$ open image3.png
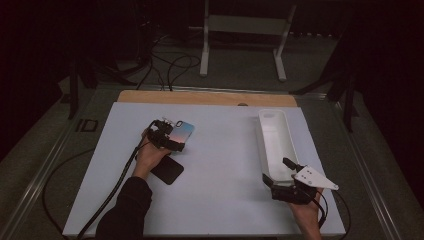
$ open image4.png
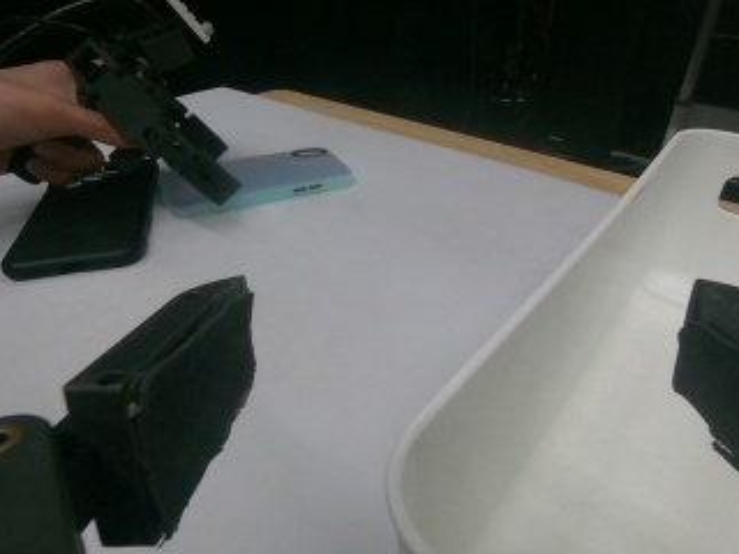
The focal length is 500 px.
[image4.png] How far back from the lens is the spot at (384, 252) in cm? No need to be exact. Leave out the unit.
34
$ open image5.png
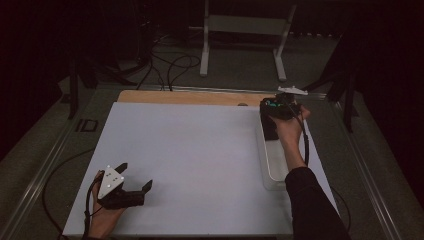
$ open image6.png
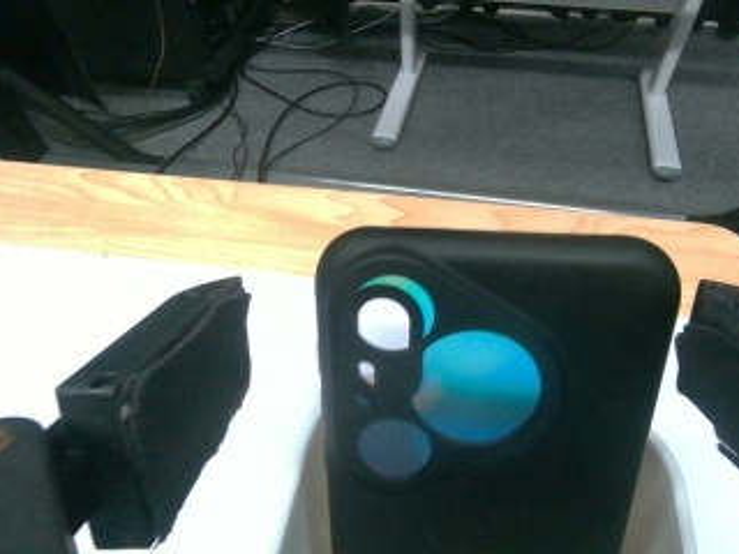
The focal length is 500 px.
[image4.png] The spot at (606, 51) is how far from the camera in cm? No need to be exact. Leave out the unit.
158
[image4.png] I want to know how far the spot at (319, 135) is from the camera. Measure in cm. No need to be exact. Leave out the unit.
53
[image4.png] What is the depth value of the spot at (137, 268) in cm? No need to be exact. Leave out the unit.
33
